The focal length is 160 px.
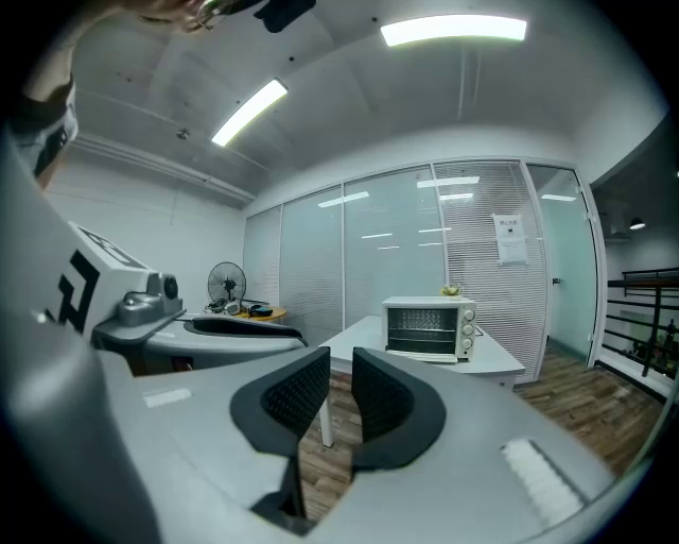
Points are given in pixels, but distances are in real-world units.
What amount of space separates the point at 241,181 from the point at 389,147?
114.56 inches

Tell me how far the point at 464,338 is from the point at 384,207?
1511mm

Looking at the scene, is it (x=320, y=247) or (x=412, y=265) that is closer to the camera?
(x=412, y=265)

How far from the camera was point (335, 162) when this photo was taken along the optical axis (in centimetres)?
203.8

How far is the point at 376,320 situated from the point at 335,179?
1.855m

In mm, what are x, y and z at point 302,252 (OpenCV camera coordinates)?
(-536, -248, 2197)

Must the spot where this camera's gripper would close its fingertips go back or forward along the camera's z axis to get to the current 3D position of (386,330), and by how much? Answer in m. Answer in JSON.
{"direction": "forward", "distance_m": 0.617}

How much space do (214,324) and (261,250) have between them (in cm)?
288.0

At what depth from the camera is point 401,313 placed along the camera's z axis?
36.22 inches

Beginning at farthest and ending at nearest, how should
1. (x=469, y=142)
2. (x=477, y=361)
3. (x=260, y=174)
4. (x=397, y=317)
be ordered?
(x=260, y=174), (x=469, y=142), (x=397, y=317), (x=477, y=361)

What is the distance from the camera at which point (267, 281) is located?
2520 mm

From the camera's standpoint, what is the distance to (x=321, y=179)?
6.993ft

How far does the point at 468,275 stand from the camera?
126.5cm

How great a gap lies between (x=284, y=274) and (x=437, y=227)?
2081 millimetres

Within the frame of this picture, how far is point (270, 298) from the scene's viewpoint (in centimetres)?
247.5

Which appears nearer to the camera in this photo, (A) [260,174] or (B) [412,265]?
(B) [412,265]

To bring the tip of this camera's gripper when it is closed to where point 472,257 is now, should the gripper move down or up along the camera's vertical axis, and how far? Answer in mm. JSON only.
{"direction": "up", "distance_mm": 169}

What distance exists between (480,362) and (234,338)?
871 mm

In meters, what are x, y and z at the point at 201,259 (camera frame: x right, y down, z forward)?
(-2.466, -0.181, 2.289)

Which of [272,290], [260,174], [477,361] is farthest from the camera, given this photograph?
[260,174]

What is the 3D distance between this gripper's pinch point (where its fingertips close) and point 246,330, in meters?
0.079

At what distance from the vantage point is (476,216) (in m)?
1.238

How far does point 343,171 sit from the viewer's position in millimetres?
1973

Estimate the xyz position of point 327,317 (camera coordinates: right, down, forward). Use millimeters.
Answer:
(-174, 589, 1955)

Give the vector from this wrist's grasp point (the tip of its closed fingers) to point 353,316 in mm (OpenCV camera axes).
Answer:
(152, 475, 1688)

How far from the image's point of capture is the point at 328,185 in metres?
2.061
